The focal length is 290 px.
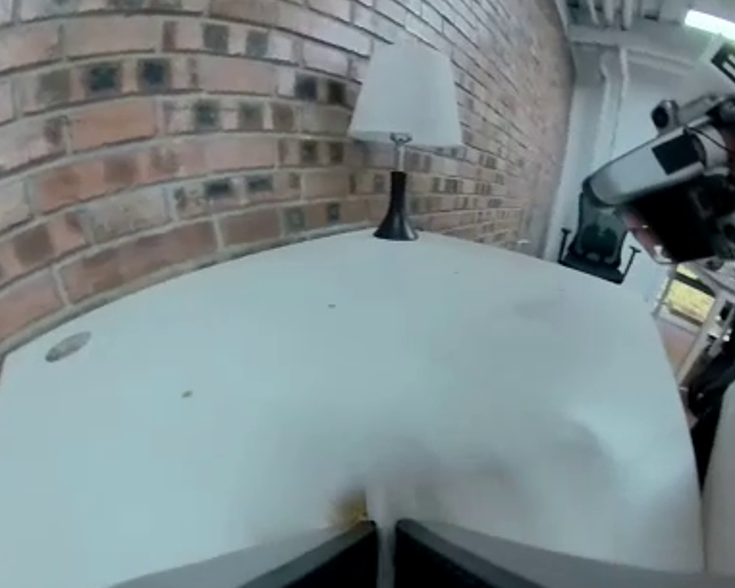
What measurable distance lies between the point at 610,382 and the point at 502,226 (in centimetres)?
155.9

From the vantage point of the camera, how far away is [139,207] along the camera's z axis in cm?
35.7

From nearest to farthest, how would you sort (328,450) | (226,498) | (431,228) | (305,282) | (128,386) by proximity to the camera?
(226,498) → (328,450) → (128,386) → (305,282) → (431,228)

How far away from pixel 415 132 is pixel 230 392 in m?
0.492

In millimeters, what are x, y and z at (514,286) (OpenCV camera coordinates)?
(205, -18, 393)

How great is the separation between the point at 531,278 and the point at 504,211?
128.5cm

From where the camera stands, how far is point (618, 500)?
9.9 cm

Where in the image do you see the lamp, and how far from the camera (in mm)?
[402,112], 485 mm

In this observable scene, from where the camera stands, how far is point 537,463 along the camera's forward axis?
0.127m

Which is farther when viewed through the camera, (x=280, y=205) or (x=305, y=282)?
(x=280, y=205)

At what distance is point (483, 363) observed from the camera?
0.216 meters

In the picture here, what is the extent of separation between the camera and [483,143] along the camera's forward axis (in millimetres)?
1138

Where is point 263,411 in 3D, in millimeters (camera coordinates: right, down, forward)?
(-65, 70, 163)

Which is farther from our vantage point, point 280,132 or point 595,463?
point 280,132

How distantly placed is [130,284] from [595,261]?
2.939 meters

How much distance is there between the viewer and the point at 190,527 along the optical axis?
9.1 cm

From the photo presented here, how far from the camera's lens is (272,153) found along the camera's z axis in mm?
503

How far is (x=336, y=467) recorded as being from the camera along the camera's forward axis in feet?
0.419

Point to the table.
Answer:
(269,376)
